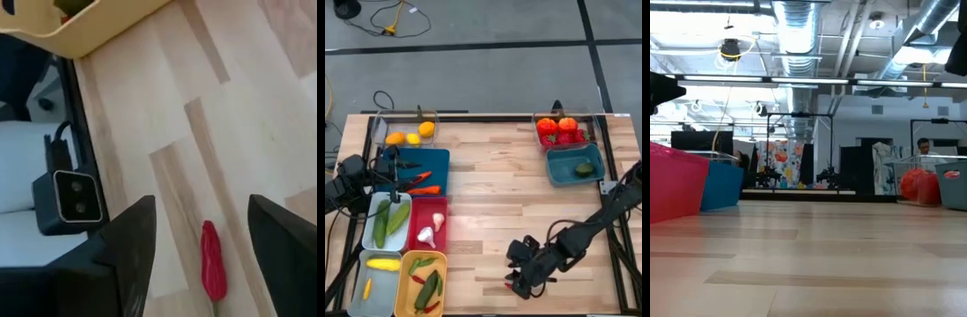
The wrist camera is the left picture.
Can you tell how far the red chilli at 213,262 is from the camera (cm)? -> 19.4 cm
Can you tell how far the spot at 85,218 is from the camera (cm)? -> 22.7 cm
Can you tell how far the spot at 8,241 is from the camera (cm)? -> 49.0 cm
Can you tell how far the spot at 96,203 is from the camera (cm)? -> 24.4 cm
